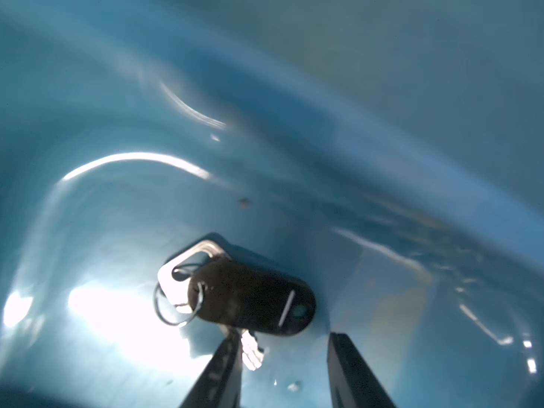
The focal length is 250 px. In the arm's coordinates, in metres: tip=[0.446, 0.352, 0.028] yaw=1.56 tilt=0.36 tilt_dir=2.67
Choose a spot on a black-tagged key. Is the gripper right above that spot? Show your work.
Black-tagged key: pixel (251, 299)
Going straight down, the gripper lands at: (287, 343)
Error right in the picture ≈ -0.015 m
Error up in the picture ≈ 0.023 m
Picture right, in the arm's axes = (cos(yaw), sin(yaw)) = (cos(1.56), sin(1.56)) = (0.011, 1.000)
Picture up, in the arm's axes = (-sin(yaw), cos(yaw)) = (-1.000, 0.011)
Move = error right × picture right + error up × picture up = -0.015 × (0.011, 1.000) + 0.023 × (-1.000, 0.011) = (-0.023, -0.015) m
New position = tip + move = (0.446, 0.352) + (-0.023, -0.015) = (0.423, 0.337) m
Distance to move = √((-0.023)² + (-0.015)²) = 0.027 m
Lined up (within 0.02 m)? 0.027 ≥ 0.02, so no
